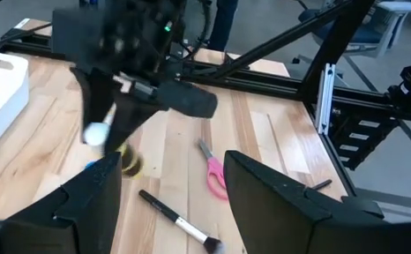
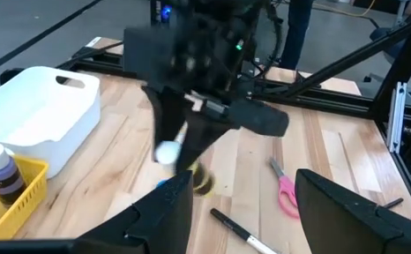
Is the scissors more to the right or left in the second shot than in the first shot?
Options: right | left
right
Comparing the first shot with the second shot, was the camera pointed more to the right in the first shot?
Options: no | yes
yes
